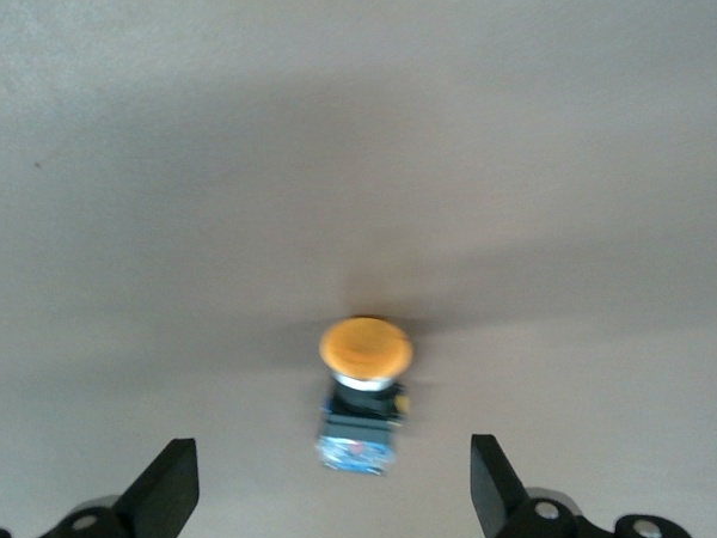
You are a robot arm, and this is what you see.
How far off is the spot at (712, 338) from whoever took this picture? In metres, please. No need to be exact. 0.21
How far does the camera sit from the spot at (537, 485)? In metres, please. No need to be exact. 0.27
Which is further into the scene, the spot at (256, 4) or the spot at (361, 370)? spot at (361, 370)
What distance separates the spot at (687, 109) from the camera? In metres, please. No need to be exact. 0.17
Find the depth of the spot at (630, 197). In metres, please. No need to be exact. 0.19
